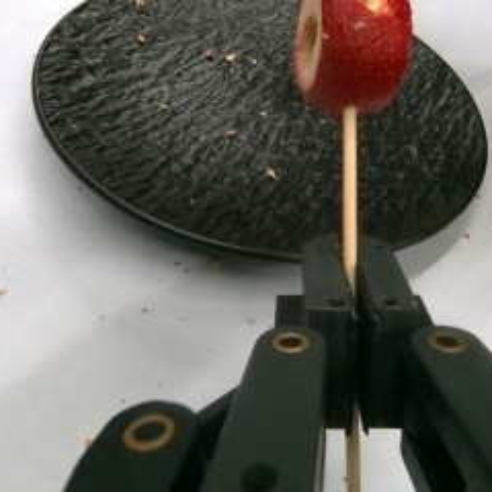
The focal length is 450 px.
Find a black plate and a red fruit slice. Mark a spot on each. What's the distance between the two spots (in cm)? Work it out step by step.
Black plate: at (171, 126), depth: about 19.4 cm
Red fruit slice: at (353, 42), depth: about 9.2 cm
Difference in the image plane: about 6.8 cm
Depth difference = 19.4 - 9.2 = 10.2 cm
Distance = sqrt(difference in the image plane^2 + depth difference^2) = sqrt(6.8^2 + 10.2^2) = 12.3 cm
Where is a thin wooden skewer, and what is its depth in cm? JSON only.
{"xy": [349, 113], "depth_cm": 9.9}
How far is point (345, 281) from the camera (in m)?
0.09
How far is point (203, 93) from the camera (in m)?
0.21
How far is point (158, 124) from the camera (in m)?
0.19
